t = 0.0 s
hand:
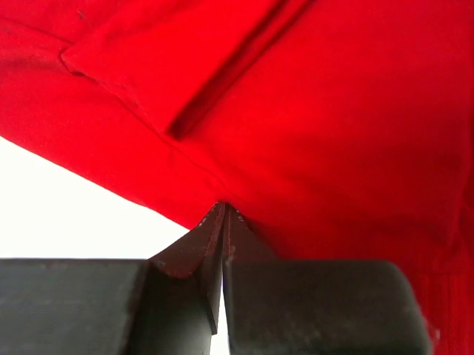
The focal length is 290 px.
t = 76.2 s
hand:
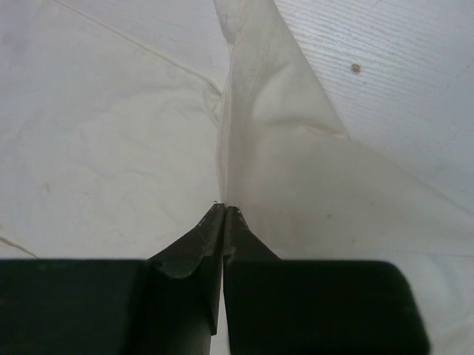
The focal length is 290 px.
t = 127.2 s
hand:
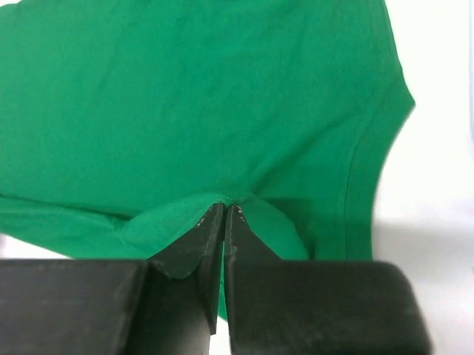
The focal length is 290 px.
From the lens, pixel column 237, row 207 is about 14.7 cm away.
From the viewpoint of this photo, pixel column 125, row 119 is 31.2 cm away.
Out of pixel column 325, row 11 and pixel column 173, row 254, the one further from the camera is pixel column 325, row 11.
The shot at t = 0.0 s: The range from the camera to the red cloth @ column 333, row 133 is 11.0 cm.
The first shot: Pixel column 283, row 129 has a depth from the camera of 11.9 cm.
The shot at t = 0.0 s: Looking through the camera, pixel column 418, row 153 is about 10.0 cm away.
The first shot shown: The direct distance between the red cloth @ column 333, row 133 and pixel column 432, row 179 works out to 3.8 cm.
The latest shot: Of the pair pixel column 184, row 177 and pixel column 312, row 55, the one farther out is pixel column 184, row 177.
